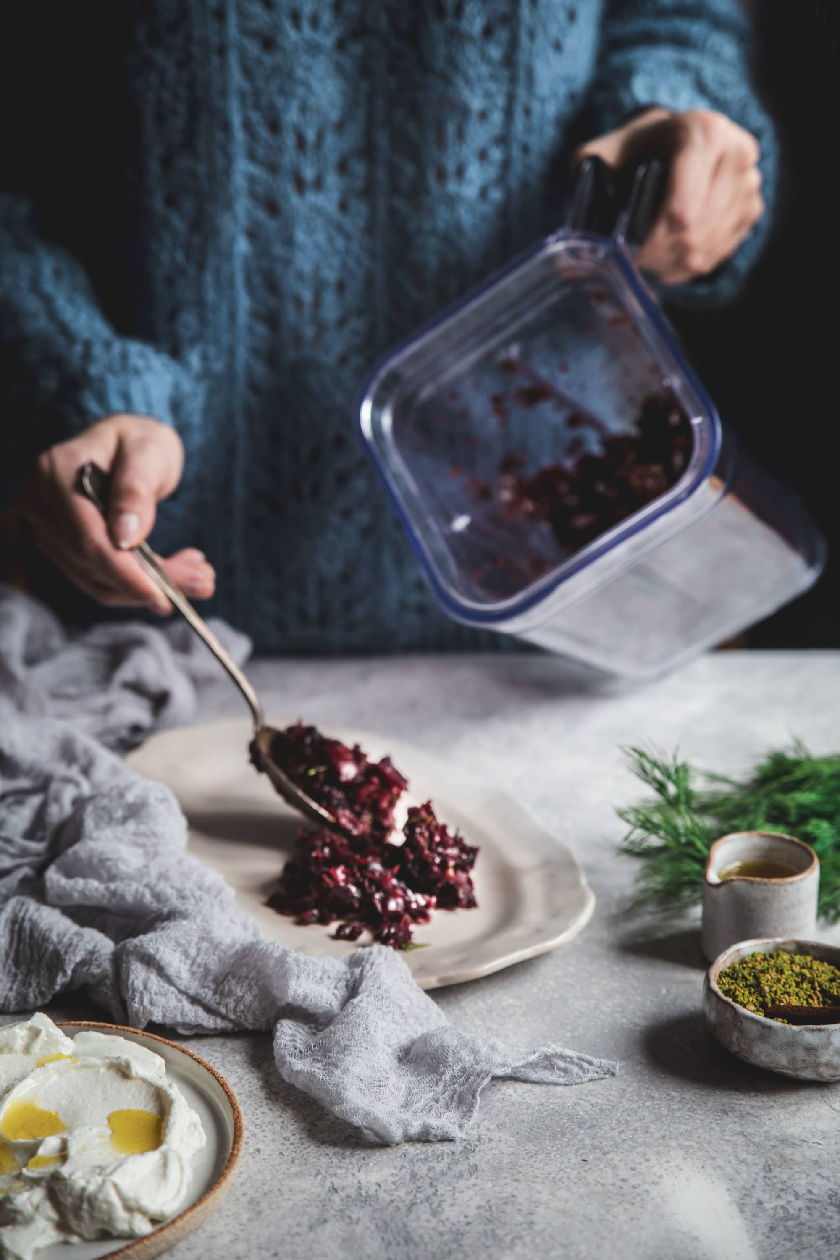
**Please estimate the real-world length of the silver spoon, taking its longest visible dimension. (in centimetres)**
The overall length of the silver spoon works out to 21.9 cm.

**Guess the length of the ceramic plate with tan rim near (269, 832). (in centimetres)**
Tip to tip, the ceramic plate with tan rim near (269, 832) measures about 23.1 cm.

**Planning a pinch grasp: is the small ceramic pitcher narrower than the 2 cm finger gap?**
No

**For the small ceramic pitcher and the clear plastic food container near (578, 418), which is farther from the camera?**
When the small ceramic pitcher and the clear plastic food container near (578, 418) are compared by camera distance, the farther is the clear plastic food container.

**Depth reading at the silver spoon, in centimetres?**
The range from the camera to the silver spoon is 85.9 cm.

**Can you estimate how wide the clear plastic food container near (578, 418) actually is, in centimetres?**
From the image, the width of the clear plastic food container near (578, 418) is estimated at 18.1 cm.

